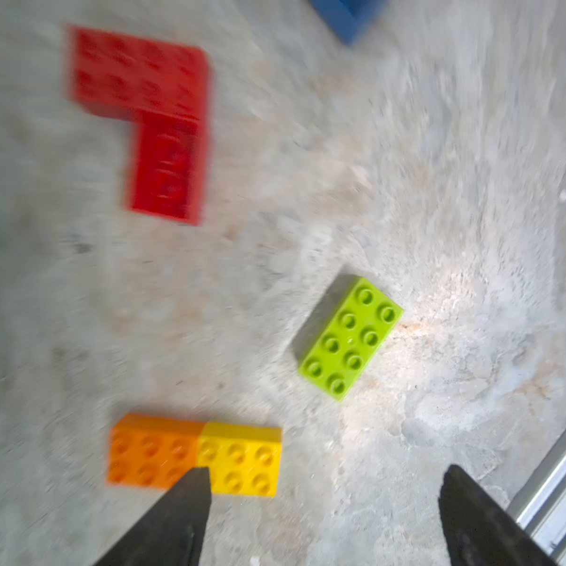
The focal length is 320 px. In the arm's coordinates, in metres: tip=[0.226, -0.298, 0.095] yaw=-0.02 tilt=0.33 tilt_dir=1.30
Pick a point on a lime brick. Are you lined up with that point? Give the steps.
Lime brick: pixel (348, 337)
Going straight down, the gripper lands at: (312, 361)
Offset right in the image ≈ 0.022 m
Offset up in the image ≈ 0.012 m
Image right, in the arm's axes = (cos(yaw), sin(yaw)) = (cos(-0.02), sin(-0.02)) = (1.000, -0.020)
Image up, in the arm's axes = (-sin(yaw), cos(yaw)) = (0.020, 1.000)
Move = offset right · image right + offset up · image up = 0.022 · (1.000, -0.020) + 0.012 · (0.020, 1.000) = (0.022, 0.012) m
New position = tip + move = (0.226, -0.298) + (0.022, 0.012) = (0.248, -0.286) m
Length of the move = √(0.022² + 0.012²) = 0.025 m
Lined up (within 0.02 m)? 0.025 ≥ 0.02, so no
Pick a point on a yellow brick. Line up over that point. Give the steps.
Yellow brick: pixel (239, 458)
Going straight down, the gripper lands at: (312, 361)
Offset right in the image ≈ -0.042 m
Offset up in the image ≈ -0.050 m
Image right, in the arm's axes = (cos(yaw), sin(yaw)) = (cos(-0.02), sin(-0.02)) = (1.000, -0.020)
Image up, in the arm's axes = (-sin(yaw), cos(yaw)) = (0.020, 1.000)
Move = offset right · image right + offset up · image up = -0.042 · (1.000, -0.020) + (-0.050) · (0.020, 1.000) = (-0.043, -0.049) m
New position = tip + move = (0.226, -0.298) + (-0.043, -0.049) = (0.183, -0.347) m
Length of the move = √((-0.043)² + (-0.049)²) = 0.065 m
Lined up before moving (within 0.02 m)? 0.065 ≥ 0.02, so no
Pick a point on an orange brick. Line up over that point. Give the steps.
Orange brick: pixel (152, 452)
Going straight down, the gripper lands at: (312, 361)
Offset right in the image ≈ -0.089 m
Offset up in the image ≈ -0.042 m
Image right, in the arm's axes = (cos(yaw), sin(yaw)) = (cos(-0.02), sin(-0.02)) = (1.000, -0.020)
Image up, in the arm's axes = (-sin(yaw), cos(yaw)) = (0.020, 1.000)
Move = offset right · image right + offset up · image up = -0.089 · (1.000, -0.020) + (-0.042) · (0.020, 1.000) = (-0.090, -0.040) m
New position = tip + move = (0.226, -0.298) + (-0.090, -0.040) = (0.136, -0.338) m
Length of the move = √((-0.090)² + (-0.040)²) = 0.098 m
Lined up before moving (within 0.02 m)? 0.098 ≥ 0.02, so no
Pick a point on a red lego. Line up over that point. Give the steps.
Red lego: pixel (160, 99)
Going straight down, the gripper lands at: (312, 361)
Offset right in the image ≈ -0.074 m
Offset up in the image ≈ 0.131 m
Image right, in the arm's axes = (cos(yaw), sin(yaw)) = (cos(-0.02), sin(-0.02)) = (1.000, -0.020)
Image up, in the arm's axes = (-sin(yaw), cos(yaw)) = (0.020, 1.000)
Move = offset right · image right + offset up · image up = -0.074 · (1.000, -0.020) + 0.131 · (0.020, 1.000) = (-0.071, 0.132) m
New position = tip + move = (0.226, -0.298) + (-0.071, 0.132) = (0.155, -0.166) m
Length of the move = √((-0.071)² + 0.132²) = 0.150 m
Lined up before moving (within 0.02 m)? 0.150 ≥ 0.02, so no
